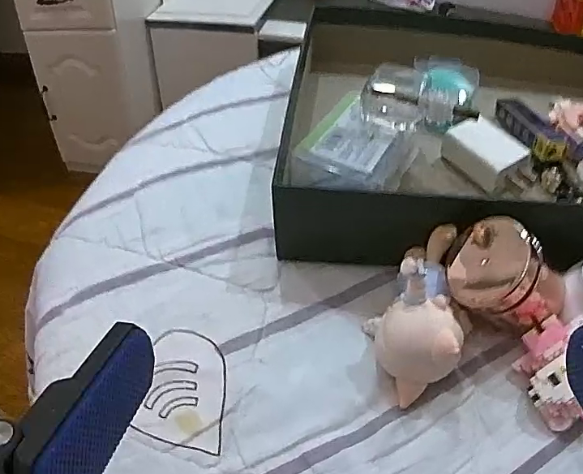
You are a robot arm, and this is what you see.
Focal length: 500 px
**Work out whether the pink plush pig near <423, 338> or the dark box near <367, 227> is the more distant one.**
dark box

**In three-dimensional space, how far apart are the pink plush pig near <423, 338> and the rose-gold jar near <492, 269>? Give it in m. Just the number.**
0.046

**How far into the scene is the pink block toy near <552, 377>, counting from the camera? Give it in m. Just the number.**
0.202

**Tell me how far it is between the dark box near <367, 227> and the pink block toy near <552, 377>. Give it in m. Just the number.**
0.118

